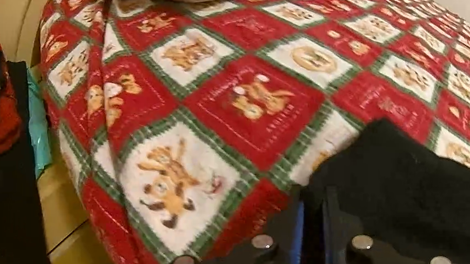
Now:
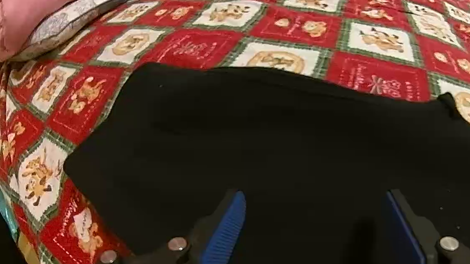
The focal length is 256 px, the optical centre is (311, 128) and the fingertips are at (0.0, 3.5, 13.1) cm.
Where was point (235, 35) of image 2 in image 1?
[427, 111]
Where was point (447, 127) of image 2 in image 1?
out of view
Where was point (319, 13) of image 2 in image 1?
out of view
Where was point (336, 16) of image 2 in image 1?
out of view
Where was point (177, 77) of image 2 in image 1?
[427, 157]
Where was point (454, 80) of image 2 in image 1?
out of view
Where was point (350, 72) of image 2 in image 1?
out of view
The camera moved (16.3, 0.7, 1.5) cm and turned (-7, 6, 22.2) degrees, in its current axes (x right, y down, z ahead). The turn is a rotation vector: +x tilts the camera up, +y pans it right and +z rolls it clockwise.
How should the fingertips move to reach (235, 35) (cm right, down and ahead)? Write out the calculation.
Match in image 1: (427, 111)
Lens distortion: too large to triangulate
Depth by eye ≈ 25.7 cm
Right of the camera ≈ -8.4 cm
Down from the camera ≈ -10.1 cm
From the fingertips = (right, down, depth) - fingertips = (-8.4, -10.1, 25.7) - (0.0, 3.5, 13.1) = (-8.4, -13.6, 12.6) cm
Between the fingers? no
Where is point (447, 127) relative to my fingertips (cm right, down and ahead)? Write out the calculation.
Match in image 1: out of view, so can't triangulate
Depth by eye ≈ 16.0 cm
Right of the camera ≈ 9.4 cm
Down from the camera ≈ -0.1 cm
From the fingertips = (right, down, depth) - fingertips = (9.4, -0.1, 16.0) - (0.0, 3.5, 13.1) = (9.4, -3.6, 2.9) cm
Between the fingers? no
